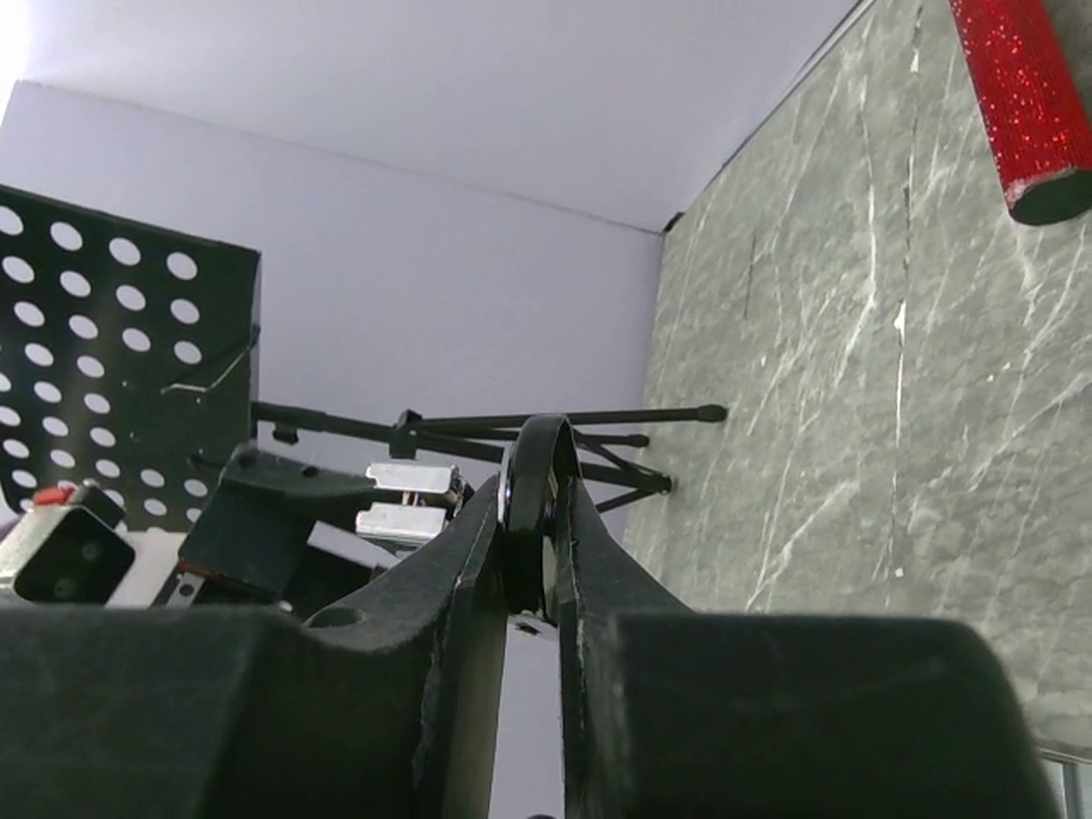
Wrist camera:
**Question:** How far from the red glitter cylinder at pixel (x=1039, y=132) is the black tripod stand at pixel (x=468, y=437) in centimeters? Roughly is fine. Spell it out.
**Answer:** fifty-two centimetres

